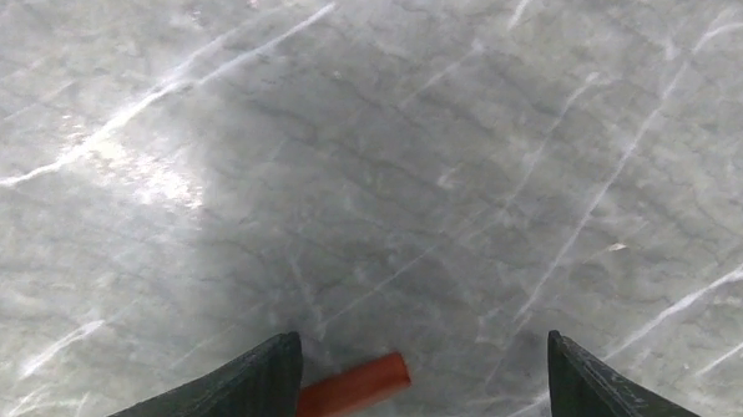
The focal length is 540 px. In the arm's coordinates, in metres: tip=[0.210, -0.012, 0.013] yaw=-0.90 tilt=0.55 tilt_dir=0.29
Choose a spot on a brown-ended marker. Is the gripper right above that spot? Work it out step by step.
Brown-ended marker: pixel (352, 390)
Where the gripper would land: (416, 328)
Offset right in the picture ≈ -0.019 m
Offset up in the picture ≈ -0.016 m
Picture right, in the arm's axes = (cos(yaw), sin(yaw)) = (cos(-0.90), sin(-0.90)) = (0.622, -0.783)
Picture up, in the arm's axes = (-sin(yaw), cos(yaw)) = (0.783, 0.622)
Move = offset right × picture right + offset up × picture up = -0.019 × (0.622, -0.783) + (-0.016) × (0.783, 0.622) = (-0.024, 0.005) m
Goal = tip + move = (0.210, -0.012) + (-0.024, 0.005) = (0.186, -0.007) m
Length of the move = √((-0.024)² + 0.005²) = 0.025 m
Lined up (within 0.02 m)? 0.025 ≥ 0.02, so no
